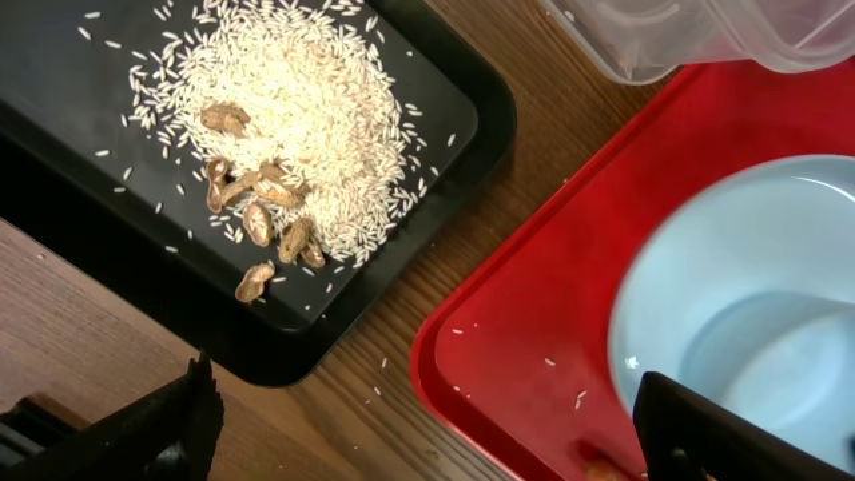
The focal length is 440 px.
**Give me the side offset to the light blue bowl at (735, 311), measured from the fingertips. Report lengths in inches.**
Right 7.1 inches.

**I need the approach-axis distance from the fingertips to the light blue bowl. Report lengths in inches.**
Around 5.4 inches.

**Would the gripper still be short of the black tray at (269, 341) after advancing 2.1 inches in the direction it points? Return a boolean.**
True

**hmm, the black tray... left of my hand or right?**
Left.

**Measure the gap from the fingertips to the brown food scrap at (250, 289). Report lengths in inches.**
Around 6.8 inches.

